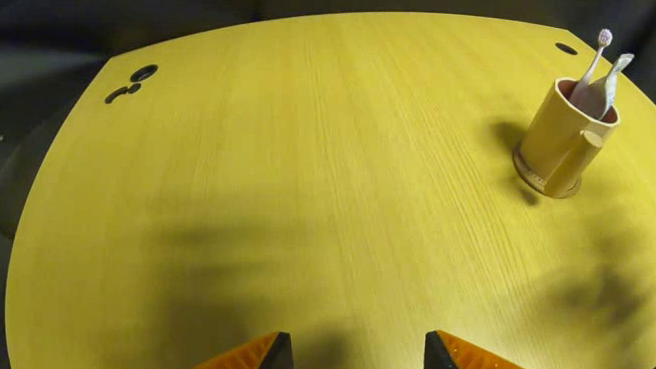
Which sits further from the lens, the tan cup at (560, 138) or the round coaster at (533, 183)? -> the round coaster
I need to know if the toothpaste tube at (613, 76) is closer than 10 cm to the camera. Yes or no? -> no
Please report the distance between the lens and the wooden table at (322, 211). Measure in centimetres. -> 28.3 cm
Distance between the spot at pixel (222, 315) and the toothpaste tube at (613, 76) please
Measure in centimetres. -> 42.7 cm
